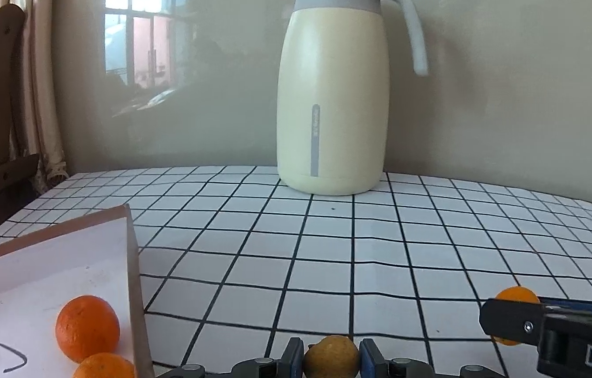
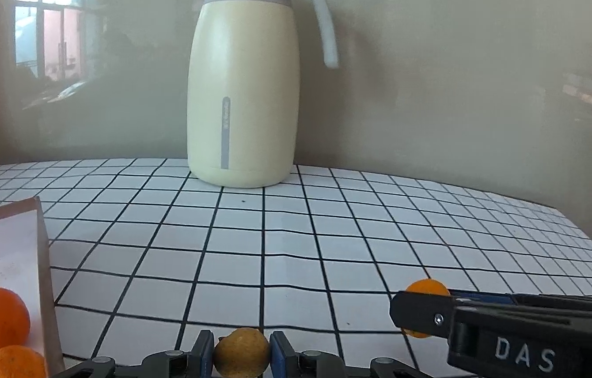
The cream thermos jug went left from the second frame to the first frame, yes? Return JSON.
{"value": "no"}

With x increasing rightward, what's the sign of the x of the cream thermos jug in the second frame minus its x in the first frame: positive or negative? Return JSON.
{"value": "negative"}

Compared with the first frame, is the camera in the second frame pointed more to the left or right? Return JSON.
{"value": "right"}

